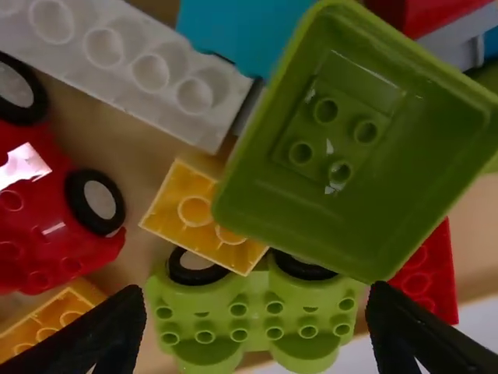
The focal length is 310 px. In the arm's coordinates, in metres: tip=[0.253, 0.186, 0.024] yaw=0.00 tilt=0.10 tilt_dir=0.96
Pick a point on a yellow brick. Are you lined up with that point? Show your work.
Yellow brick: pixel (204, 219)
Where the gripper would land: (252, 247)
Error right in the picture ≈ -0.019 m
Error up in the picture ≈ 0.014 m
Picture right, in the arm's axes = (cos(yaw), sin(yaw)) = (cos(0.00), sin(0.00)) = (1.000, 0.000)
Picture up, in the arm's axes = (-sin(yaw), cos(yaw)) = (0.000, 1.000)
Move = error right · picture right + error up · picture up = -0.019 · (1.000, 0.000) + 0.014 · (0.000, 1.000) = (-0.019, 0.014) m
Target = tip + move = (0.253, 0.186) + (-0.019, 0.014) = (0.234, 0.200) m
Length of the move = √((-0.019)² + 0.014²) = 0.024 m
Lined up (within 0.02 m)? 0.024 ≥ 0.02, so no
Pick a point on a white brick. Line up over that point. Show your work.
White brick: pixel (128, 58)
Where the gripper would land: (252, 247)
Error right in the picture ≈ -0.041 m
Error up in the picture ≈ 0.071 m
Picture right, in the arm's axes = (cos(yaw), sin(yaw)) = (cos(0.00), sin(0.00)) = (1.000, 0.000)
Picture up, in the arm's axes = (-sin(yaw), cos(yaw)) = (0.000, 1.000)
Move = error right · picture right + error up · picture up = -0.041 · (1.000, 0.000) + 0.071 · (0.000, 1.000) = (-0.041, 0.071) m
Target = tip + move = (0.253, 0.186) + (-0.041, 0.071) = (0.212, 0.257) m
Length of the move = √((-0.041)² + 0.071²) = 0.082 m
Lined up to begin with (within 0.02 m)? 0.082 ≥ 0.02, so no
